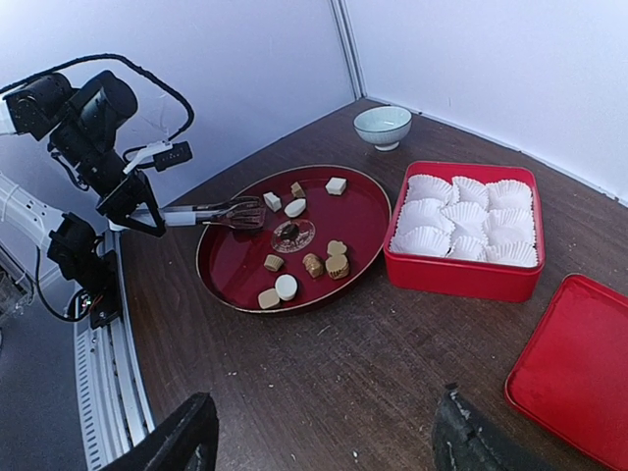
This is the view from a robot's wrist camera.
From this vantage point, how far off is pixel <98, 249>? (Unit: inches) Its depth is about 25.6 inches.
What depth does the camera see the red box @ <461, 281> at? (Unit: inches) About 13.3 inches.
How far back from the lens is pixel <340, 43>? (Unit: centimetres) Roughly 78.0 centimetres from the viewpoint.
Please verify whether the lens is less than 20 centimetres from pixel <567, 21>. nope
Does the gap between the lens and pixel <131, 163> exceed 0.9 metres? nope
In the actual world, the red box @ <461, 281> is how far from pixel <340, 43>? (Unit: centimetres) That's roughly 71.4 centimetres.
